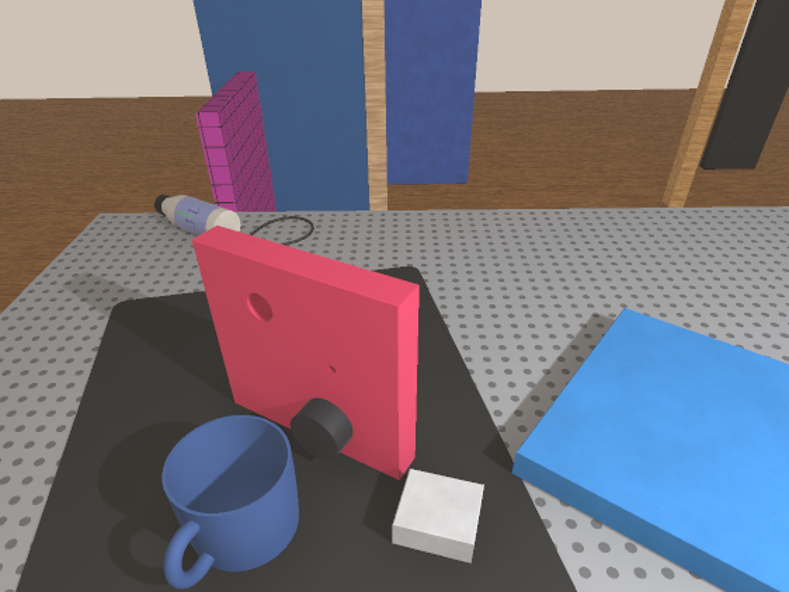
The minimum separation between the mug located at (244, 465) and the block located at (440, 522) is 2.7 in.
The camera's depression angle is 34 deg.
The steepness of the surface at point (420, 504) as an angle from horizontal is 0 deg.
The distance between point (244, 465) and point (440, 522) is 6.1 in.
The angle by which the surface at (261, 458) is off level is 87 deg.
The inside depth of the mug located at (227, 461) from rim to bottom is 2.6 in.
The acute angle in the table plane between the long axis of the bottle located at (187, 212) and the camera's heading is 56 deg.
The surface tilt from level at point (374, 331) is 90 deg.
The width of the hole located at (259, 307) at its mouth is 1.0 in.
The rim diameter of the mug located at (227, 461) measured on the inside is 3.1 in.
